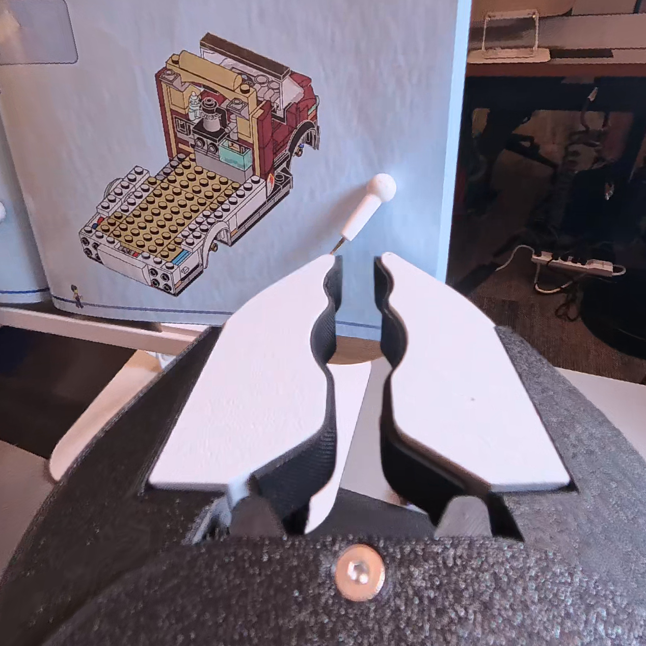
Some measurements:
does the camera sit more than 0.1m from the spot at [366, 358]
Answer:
Yes.
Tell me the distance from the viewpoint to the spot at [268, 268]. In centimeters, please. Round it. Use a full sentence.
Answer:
The distance from the camera to the spot at [268, 268] is 17cm.
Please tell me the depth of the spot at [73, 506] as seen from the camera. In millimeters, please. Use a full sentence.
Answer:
Seen from the camera, the spot at [73, 506] lies at a depth of 67mm.
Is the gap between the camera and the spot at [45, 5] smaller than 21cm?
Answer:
Yes.
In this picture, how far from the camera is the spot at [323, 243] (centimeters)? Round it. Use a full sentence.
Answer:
Looking through the camera, the spot at [323, 243] is about 16cm away.
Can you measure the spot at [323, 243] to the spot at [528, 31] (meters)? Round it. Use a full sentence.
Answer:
The distance from the spot at [323, 243] to the spot at [528, 31] is 1.42m.
